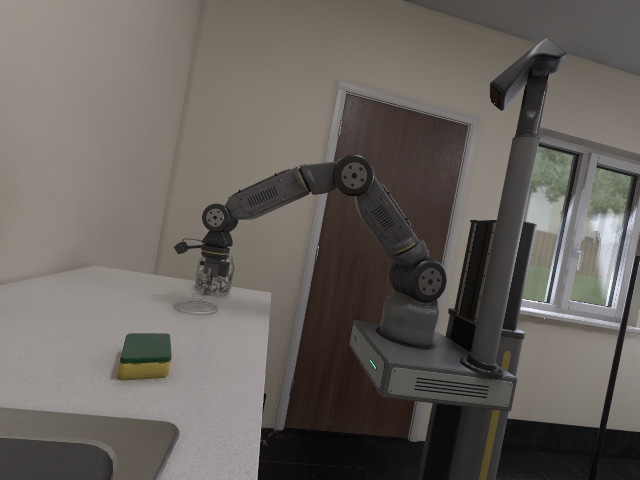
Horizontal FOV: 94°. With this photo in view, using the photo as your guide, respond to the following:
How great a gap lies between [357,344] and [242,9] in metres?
1.814

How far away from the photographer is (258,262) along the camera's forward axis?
1698mm

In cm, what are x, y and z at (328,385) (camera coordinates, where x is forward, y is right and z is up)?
(179.0, 5.1, -87.0)

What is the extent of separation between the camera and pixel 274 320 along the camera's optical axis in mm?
1725

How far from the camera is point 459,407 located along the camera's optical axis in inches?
31.98

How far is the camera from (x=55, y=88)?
0.752 metres

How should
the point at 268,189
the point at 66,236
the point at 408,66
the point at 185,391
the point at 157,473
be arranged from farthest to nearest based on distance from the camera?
the point at 408,66
the point at 66,236
the point at 268,189
the point at 185,391
the point at 157,473

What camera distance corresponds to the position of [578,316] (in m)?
2.118

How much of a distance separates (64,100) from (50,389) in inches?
30.34

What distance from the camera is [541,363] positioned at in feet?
6.542

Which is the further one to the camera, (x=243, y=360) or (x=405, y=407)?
(x=405, y=407)

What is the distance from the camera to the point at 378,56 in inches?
68.79

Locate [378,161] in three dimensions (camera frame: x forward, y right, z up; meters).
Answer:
(1.776, 0.347, 0.466)

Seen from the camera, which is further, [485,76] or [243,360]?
[485,76]

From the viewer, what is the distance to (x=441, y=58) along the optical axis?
1.803 metres

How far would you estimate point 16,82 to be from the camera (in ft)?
2.121

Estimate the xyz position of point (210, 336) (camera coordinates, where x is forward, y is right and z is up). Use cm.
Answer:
(62.2, -22.7, -20.0)

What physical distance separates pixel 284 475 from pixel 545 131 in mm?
2526

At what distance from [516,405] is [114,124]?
267.2cm

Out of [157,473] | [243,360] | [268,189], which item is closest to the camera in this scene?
[157,473]

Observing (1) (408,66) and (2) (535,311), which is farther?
(2) (535,311)

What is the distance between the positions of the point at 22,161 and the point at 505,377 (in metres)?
1.213

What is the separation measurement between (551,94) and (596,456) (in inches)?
81.66
